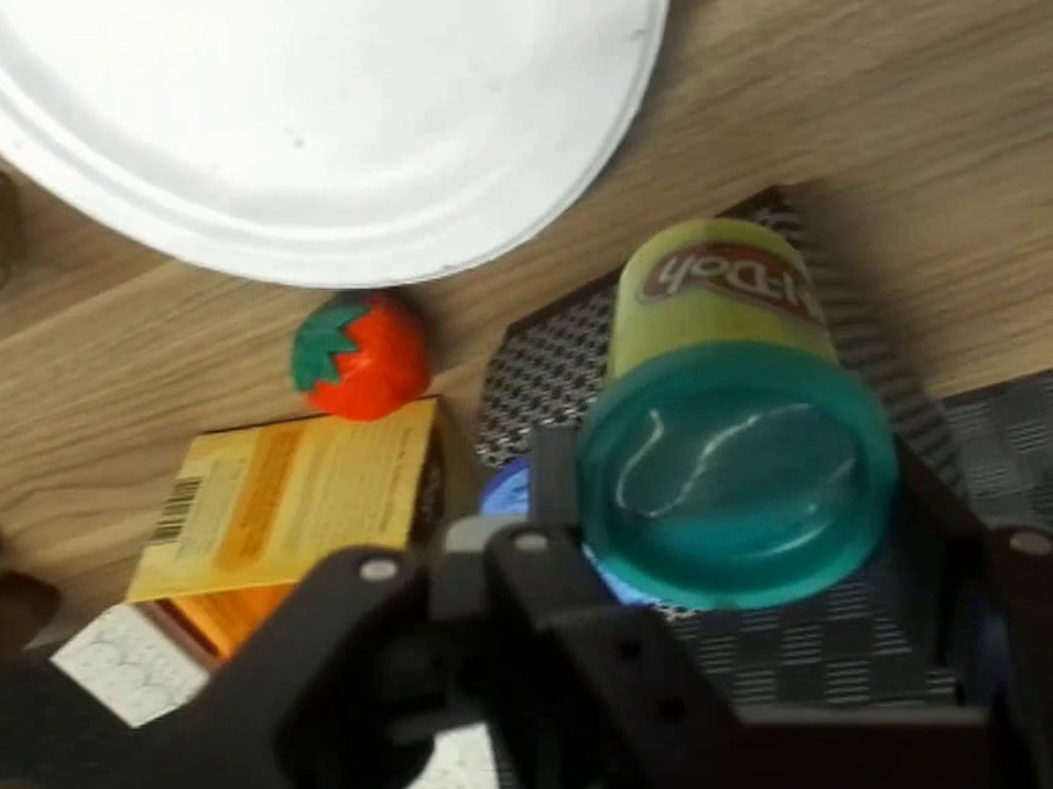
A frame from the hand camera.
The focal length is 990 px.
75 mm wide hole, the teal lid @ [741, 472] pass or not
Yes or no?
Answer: Yes
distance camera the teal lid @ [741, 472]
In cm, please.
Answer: Around 14.6 cm.
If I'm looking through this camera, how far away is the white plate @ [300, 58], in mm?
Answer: Roughly 289 mm from the viewpoint.
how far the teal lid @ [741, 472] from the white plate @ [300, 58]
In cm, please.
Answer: The distance is about 20.3 cm.
